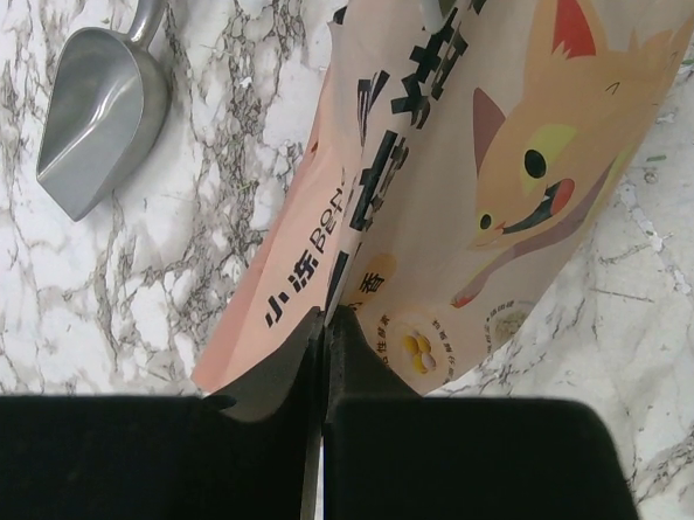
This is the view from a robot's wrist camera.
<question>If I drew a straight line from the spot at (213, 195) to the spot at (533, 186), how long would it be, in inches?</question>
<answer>My estimate is 9.4 inches.</answer>
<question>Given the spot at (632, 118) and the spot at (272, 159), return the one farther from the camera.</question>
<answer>The spot at (272, 159).</answer>
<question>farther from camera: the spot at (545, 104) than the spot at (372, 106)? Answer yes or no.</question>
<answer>Yes</answer>
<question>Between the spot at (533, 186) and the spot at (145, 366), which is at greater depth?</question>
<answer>My answer is the spot at (145, 366).</answer>
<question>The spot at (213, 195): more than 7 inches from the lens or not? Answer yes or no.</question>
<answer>Yes</answer>
